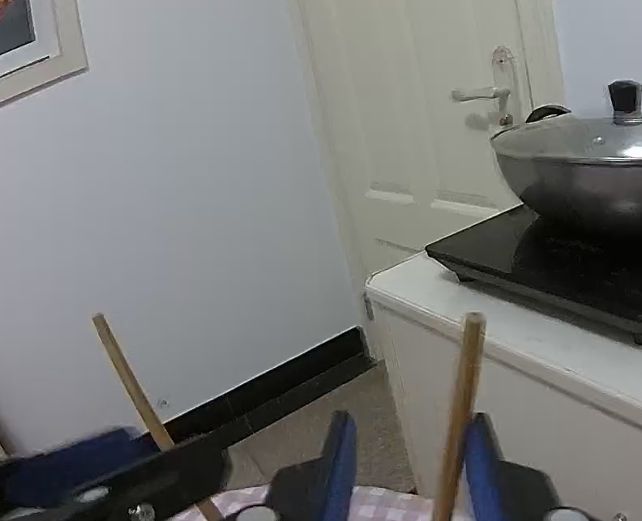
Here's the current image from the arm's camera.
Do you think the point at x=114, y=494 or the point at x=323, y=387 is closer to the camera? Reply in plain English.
the point at x=114, y=494
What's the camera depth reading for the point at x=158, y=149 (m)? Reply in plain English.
Looks like 1.45m.
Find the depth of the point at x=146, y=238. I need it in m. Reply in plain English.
1.49m from the camera.
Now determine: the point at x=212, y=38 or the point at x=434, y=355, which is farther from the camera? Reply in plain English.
The point at x=212, y=38, I'd say.
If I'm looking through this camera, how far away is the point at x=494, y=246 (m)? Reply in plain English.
The camera is 0.51m from the point at x=494, y=246.
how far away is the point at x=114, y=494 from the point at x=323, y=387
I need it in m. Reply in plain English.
Straight line: 1.72m.
